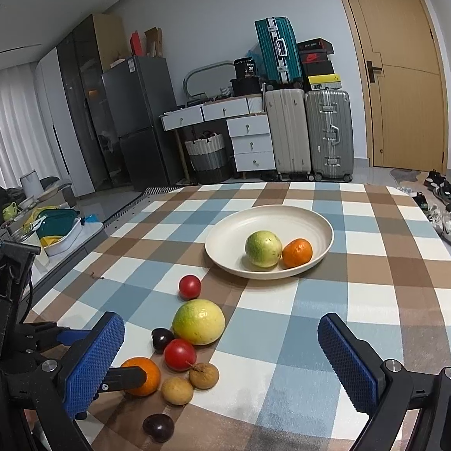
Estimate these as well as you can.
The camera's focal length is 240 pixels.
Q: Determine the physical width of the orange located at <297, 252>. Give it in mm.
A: approx. 41 millimetres
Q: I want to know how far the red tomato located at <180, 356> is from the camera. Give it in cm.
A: approx. 20.5 centimetres
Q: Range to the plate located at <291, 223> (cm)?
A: approx. 40.6 centimetres
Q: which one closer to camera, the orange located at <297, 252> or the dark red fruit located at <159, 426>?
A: the dark red fruit
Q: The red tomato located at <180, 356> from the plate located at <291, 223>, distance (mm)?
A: approx. 295 millimetres
